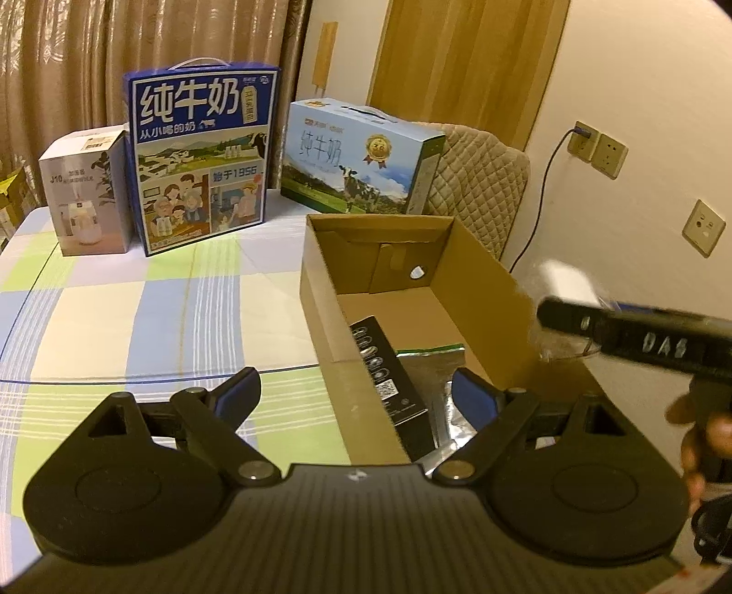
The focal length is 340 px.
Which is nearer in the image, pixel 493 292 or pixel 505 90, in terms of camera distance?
pixel 493 292

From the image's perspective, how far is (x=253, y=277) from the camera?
1.550 ft

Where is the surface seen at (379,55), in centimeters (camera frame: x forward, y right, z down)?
(56.8, 4.4, -46.7)

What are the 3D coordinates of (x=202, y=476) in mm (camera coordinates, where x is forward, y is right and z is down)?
(54, -30, 36)

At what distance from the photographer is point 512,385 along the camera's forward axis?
36.9 centimetres

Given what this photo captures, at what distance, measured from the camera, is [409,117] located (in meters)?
0.676

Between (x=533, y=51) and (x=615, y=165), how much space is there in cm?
35.4

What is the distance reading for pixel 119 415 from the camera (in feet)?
0.242

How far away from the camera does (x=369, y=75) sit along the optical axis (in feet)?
2.013

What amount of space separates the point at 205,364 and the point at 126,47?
1365 mm

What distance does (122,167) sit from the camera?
15.41 inches

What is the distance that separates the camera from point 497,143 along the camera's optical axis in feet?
2.457

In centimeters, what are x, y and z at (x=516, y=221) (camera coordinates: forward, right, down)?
(90.5, 46.3, -19.8)

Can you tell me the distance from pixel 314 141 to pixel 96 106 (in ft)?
3.691

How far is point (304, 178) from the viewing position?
0.626 meters

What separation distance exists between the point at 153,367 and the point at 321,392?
7.63 inches

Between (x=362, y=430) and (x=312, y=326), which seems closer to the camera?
(x=362, y=430)

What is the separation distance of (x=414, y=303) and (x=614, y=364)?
1.875 feet

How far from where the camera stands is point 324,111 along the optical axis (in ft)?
1.754

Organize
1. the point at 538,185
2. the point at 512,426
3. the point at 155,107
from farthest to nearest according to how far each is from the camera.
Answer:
the point at 538,185 > the point at 155,107 > the point at 512,426

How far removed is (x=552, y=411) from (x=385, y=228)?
0.358m

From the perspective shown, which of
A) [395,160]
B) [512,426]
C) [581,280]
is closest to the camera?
[512,426]

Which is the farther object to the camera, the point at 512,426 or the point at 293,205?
the point at 293,205
